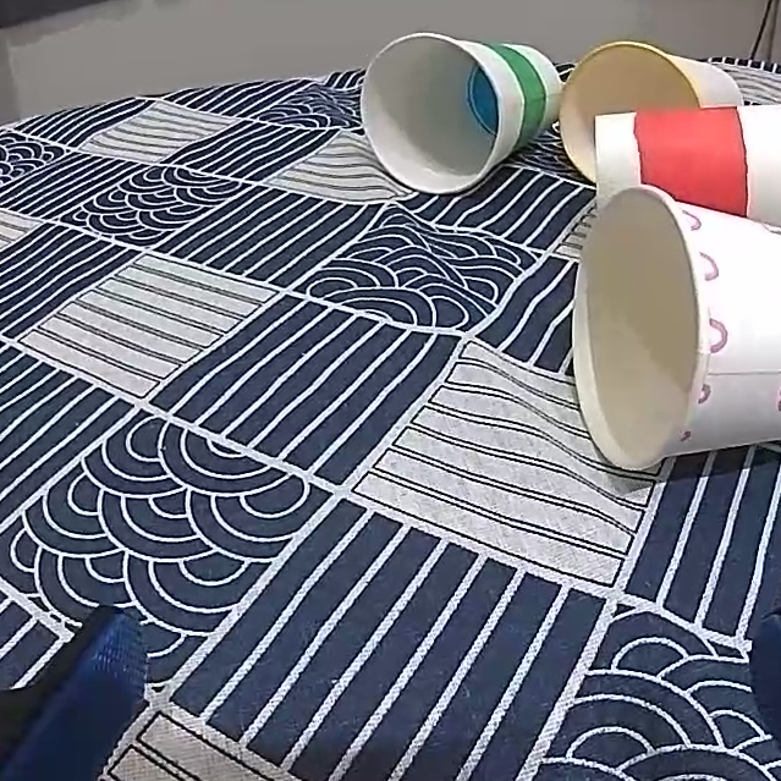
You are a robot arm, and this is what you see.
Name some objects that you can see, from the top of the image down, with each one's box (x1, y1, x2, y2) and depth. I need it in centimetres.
1. white paper cup: [361, 33, 561, 193], 33.5 cm
2. white paper cup: [560, 42, 743, 180], 31.7 cm

